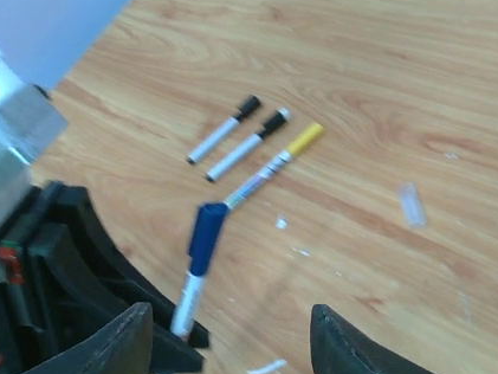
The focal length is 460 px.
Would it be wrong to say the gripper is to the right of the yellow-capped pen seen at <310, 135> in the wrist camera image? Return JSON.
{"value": "yes"}
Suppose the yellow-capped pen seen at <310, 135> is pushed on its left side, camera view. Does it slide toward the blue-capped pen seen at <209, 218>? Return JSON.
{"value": "no"}
